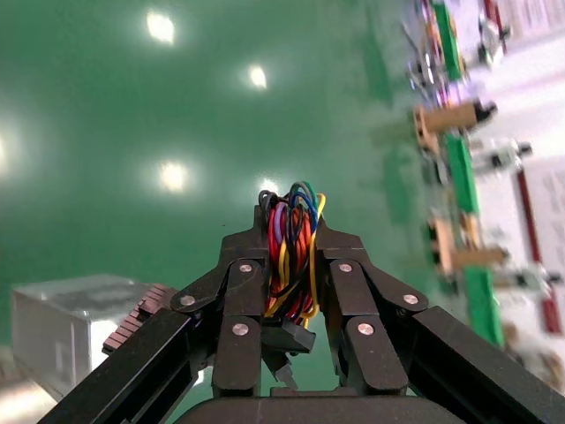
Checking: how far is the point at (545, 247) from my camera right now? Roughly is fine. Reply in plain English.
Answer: Along the camera's viewing axis, the point at (545, 247) is 644 cm out.
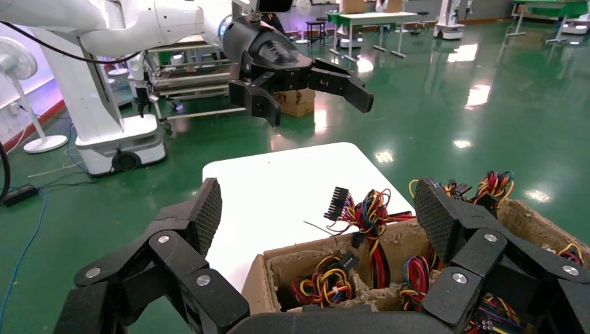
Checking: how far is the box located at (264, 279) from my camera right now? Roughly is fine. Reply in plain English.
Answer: Along the camera's viewing axis, the box located at (264, 279) is 36 cm out.
